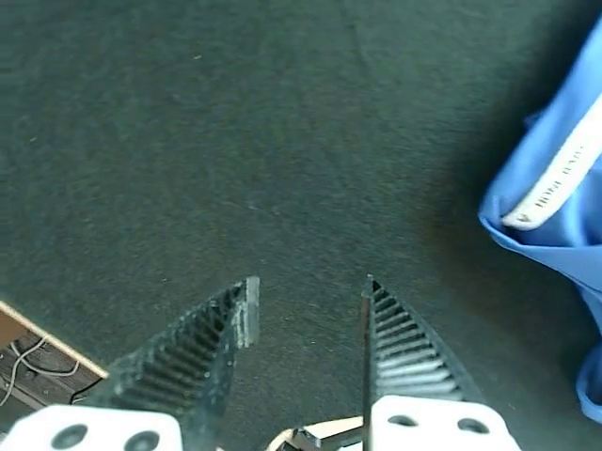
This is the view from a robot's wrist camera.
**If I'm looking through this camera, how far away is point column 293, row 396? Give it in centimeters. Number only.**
27.7

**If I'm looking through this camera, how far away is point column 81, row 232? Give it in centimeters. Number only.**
26.7

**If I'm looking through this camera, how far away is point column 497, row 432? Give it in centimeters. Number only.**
7.2

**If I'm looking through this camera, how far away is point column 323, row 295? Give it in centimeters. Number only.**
25.6

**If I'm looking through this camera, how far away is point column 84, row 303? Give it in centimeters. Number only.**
28.1

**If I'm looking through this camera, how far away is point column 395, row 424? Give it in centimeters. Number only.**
7.4

